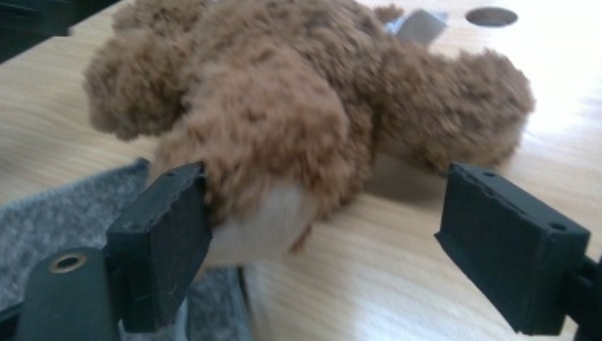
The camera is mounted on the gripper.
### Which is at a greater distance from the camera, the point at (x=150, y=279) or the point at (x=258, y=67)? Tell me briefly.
the point at (x=258, y=67)

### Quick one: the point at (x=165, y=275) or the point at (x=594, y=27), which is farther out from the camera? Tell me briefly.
Farther: the point at (x=594, y=27)

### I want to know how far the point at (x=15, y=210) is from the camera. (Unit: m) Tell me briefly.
0.217 m.

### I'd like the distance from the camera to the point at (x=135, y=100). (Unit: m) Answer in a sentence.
It's roughly 0.192 m from the lens.

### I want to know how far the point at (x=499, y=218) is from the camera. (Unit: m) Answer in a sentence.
The camera is 0.076 m from the point at (x=499, y=218).

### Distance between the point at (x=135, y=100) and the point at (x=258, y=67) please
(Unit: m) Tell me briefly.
Best guess: 0.090 m.

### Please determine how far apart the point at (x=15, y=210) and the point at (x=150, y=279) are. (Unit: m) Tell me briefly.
roughly 0.217 m

